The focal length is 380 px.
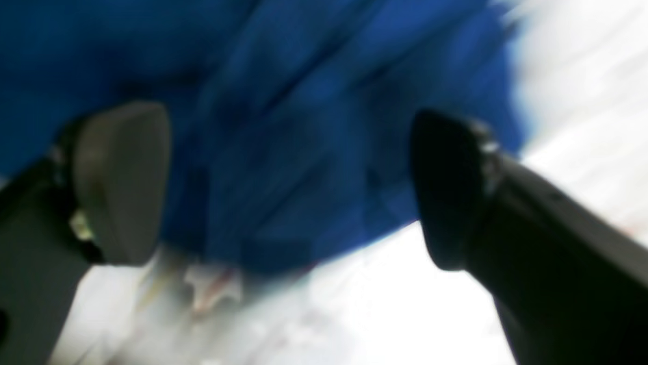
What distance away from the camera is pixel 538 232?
0.065 metres

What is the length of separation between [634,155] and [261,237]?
0.180 metres

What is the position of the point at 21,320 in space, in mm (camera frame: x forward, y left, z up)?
(58, 50, -23)

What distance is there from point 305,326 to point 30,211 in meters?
0.162

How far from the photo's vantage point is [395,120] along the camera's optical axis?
0.164 meters

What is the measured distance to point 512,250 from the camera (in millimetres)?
71

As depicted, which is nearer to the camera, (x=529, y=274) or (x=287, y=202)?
(x=529, y=274)

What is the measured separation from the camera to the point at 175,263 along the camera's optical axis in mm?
202

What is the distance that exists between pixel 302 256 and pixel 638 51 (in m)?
0.184

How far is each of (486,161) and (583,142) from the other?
14.5cm

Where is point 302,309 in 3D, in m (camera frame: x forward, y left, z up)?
(0.200, 0.012, -0.066)

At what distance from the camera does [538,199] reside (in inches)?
2.65

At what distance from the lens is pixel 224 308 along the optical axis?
20.2 cm

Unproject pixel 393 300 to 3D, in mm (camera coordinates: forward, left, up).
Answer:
(197, -34, -59)

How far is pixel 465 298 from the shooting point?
0.194 m

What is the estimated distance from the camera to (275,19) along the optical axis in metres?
0.156

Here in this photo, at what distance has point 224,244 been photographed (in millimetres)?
199

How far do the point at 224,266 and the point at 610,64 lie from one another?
8.32 inches

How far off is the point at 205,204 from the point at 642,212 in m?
0.208

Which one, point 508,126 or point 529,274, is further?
point 508,126
